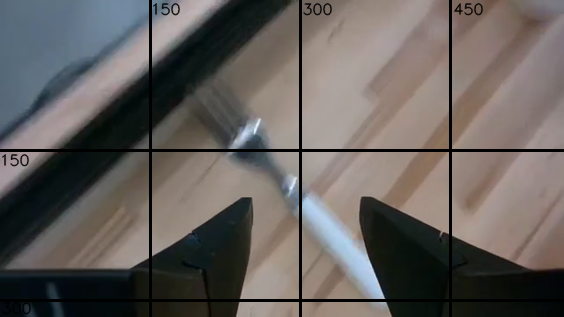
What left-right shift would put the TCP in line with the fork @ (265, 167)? 2.0 cm to the left
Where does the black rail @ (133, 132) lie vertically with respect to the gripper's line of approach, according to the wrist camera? 2.0 cm up
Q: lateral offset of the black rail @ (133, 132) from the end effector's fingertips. 8.6 cm to the left
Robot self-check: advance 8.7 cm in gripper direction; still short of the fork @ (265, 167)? no
